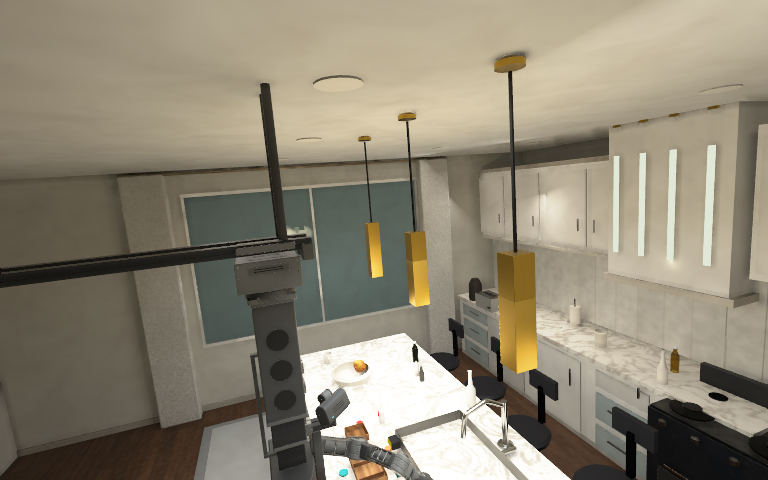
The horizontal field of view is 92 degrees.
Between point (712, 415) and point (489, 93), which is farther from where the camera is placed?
point (712, 415)

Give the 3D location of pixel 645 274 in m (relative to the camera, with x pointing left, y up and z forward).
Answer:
(-2.281, -0.301, 3.248)

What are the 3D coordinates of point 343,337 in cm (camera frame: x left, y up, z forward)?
(57.1, -137.4, 524.7)

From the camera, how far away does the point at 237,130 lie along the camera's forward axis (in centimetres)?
209.9

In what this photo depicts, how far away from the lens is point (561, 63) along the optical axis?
130.8 centimetres

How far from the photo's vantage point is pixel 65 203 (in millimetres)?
4018

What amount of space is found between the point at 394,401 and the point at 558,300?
273.3 centimetres

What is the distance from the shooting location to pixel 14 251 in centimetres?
391.6

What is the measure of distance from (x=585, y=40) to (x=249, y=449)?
174.09 inches

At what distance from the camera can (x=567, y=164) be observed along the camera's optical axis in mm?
4005

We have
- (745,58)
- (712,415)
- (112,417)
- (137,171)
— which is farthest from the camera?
(112,417)

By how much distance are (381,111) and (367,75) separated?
0.63 metres

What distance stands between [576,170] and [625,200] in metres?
0.65

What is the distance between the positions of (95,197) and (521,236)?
500.2 cm

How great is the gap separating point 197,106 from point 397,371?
2715 mm

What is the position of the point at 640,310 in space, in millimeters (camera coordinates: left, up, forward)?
(-2497, -686, 3626)

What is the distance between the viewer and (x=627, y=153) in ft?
10.72

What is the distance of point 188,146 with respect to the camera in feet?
8.37

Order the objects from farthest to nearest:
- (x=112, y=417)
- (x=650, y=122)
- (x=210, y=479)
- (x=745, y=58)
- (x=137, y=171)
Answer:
(x=112, y=417), (x=137, y=171), (x=210, y=479), (x=650, y=122), (x=745, y=58)

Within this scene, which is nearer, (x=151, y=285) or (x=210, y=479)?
(x=210, y=479)

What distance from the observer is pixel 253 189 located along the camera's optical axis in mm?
4618

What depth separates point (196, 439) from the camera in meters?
4.16

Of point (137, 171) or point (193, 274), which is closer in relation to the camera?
point (137, 171)
